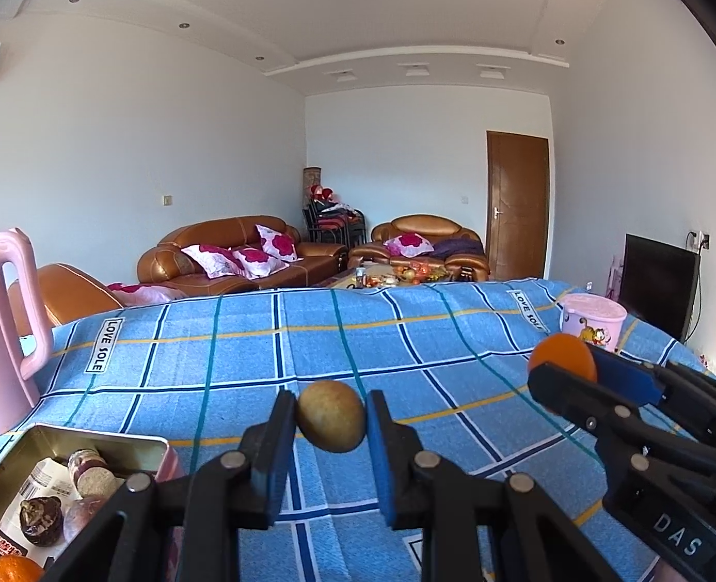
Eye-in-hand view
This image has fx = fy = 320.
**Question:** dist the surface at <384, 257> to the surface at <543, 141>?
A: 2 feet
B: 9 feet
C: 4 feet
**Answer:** B

